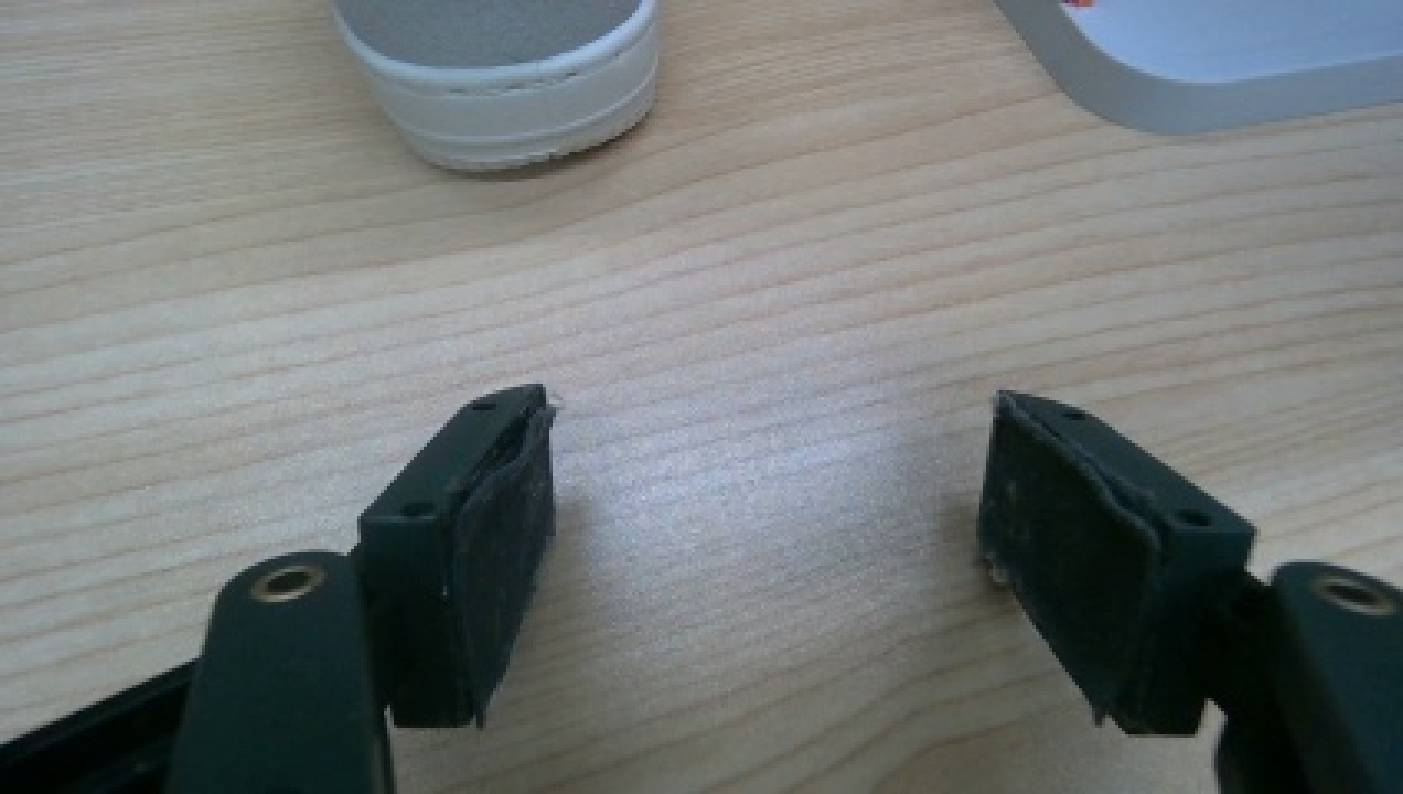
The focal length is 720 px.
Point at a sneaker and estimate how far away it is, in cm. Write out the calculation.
Position in the image: (514, 81)
Opposite edges: (372, 86), (653, 86)
Size in the image = 653 - 372 = 281 px
Physical size ≈ 5.1 cm
Depth = focal length * physical size / size in the image = 720 * 5.1 / 281 = 13.1 cm
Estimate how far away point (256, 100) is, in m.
0.15
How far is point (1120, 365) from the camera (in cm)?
12.2
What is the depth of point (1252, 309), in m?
0.13
